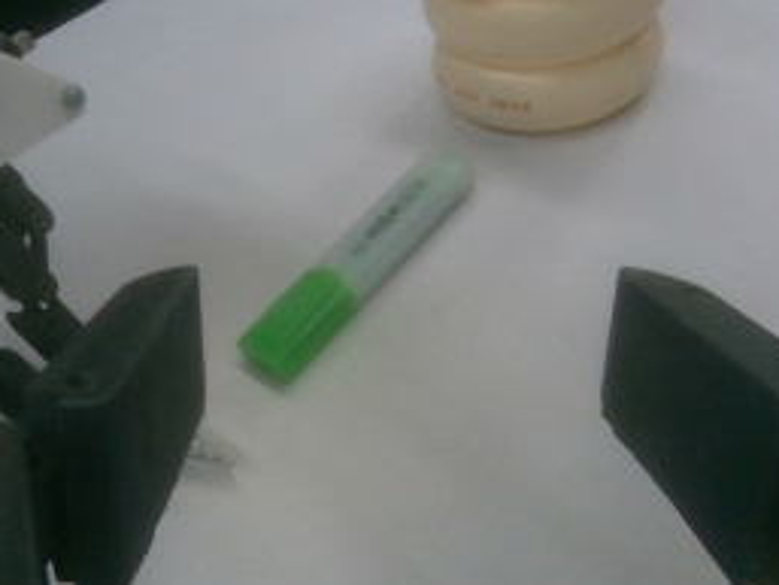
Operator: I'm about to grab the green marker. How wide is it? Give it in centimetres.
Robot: 2.2 centimeters.
